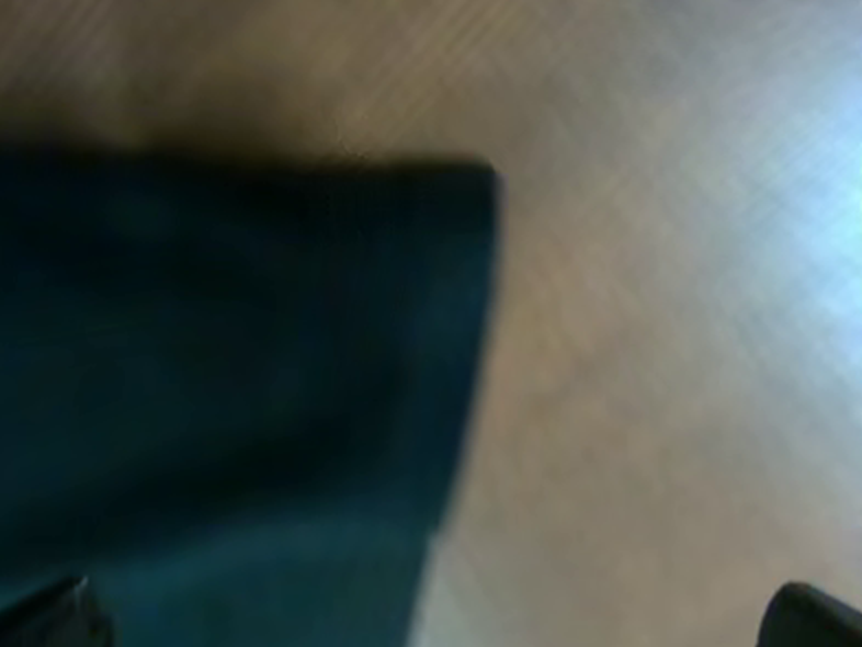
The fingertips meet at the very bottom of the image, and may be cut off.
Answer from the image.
Q1. how far forward must the claw go to be level with the dark fabric near column 104, row 365
(in inches)
A1. ~3.8 in

Q2. Is the dark fabric near column 104, row 365 leftward or rightward of the gripper?
A2. left

